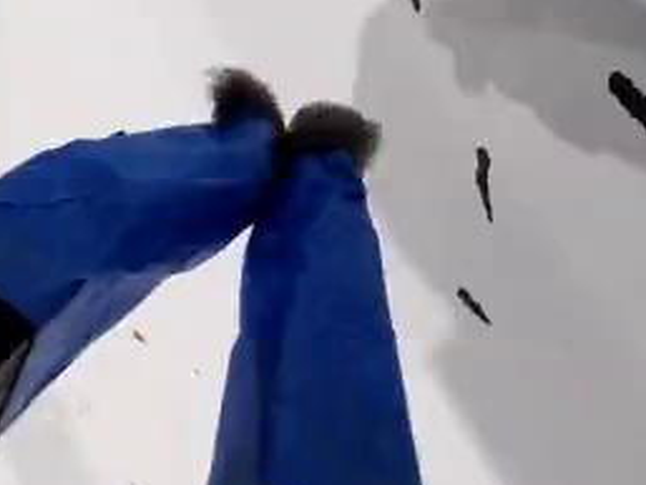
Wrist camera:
The camera is separated from pixel (302, 66) by 18.2 centimeters.
Looking through the camera, pixel (519, 13) is about 15.0 centimeters away.
The vector from pixel (644, 167) to pixel (519, 13) has a length of 2.5 centimeters.
The Euclidean distance from pixel (302, 66) to pixel (561, 209) measures 4.9 centimeters.
The distance separating pixel (637, 129) and pixel (629, 167) is roughly 0.4 centimeters.
In camera coordinates, pixel (561, 209) has a depth of 15.1 centimeters.
Seen from the camera, pixel (644, 167) lies at a depth of 14.1 centimeters.
